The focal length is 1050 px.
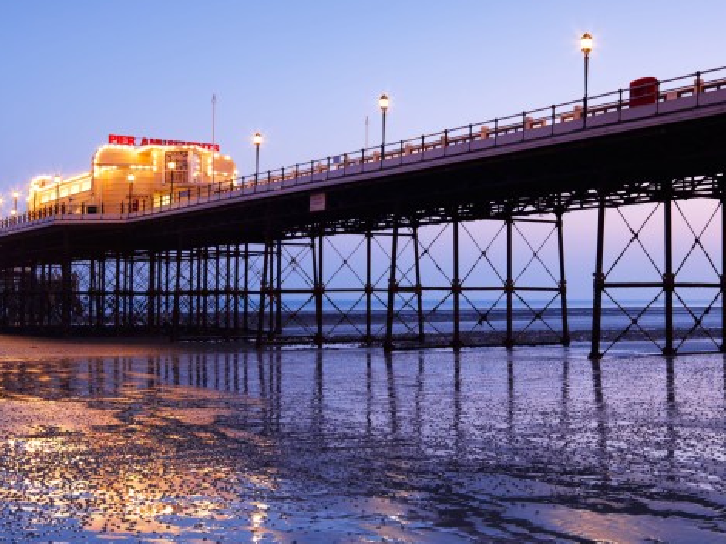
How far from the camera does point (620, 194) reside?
41.2 m

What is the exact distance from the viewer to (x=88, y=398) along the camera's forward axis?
24312mm

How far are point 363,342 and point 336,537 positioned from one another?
45.8 m

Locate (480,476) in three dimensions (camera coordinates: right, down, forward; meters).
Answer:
(1.43, 2.51, 12.62)

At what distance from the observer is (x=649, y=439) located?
15505mm

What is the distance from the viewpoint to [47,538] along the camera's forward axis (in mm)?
9649

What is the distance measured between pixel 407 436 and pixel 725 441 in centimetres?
490

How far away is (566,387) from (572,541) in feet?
54.5

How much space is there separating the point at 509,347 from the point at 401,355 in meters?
5.18

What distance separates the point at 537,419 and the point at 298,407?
547cm

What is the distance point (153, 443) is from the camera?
639 inches

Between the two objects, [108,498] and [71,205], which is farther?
[71,205]

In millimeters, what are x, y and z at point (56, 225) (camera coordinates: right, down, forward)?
(-19116, -2803, 67320)

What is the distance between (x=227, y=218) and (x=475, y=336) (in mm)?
19555

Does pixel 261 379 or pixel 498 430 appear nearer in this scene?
pixel 498 430

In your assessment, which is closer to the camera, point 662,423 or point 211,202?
point 662,423

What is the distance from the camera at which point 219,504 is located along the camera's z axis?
11.1 meters

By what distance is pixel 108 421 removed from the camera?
63.6 ft

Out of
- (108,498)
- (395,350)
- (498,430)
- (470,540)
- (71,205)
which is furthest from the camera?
(71,205)

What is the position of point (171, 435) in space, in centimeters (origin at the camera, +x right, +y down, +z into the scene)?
(-311, 268, 1719)

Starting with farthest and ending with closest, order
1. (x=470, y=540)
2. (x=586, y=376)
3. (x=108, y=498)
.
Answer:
(x=586, y=376), (x=108, y=498), (x=470, y=540)

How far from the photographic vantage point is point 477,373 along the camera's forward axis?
31184 millimetres

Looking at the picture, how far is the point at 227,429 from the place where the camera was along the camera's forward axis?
18.0 metres
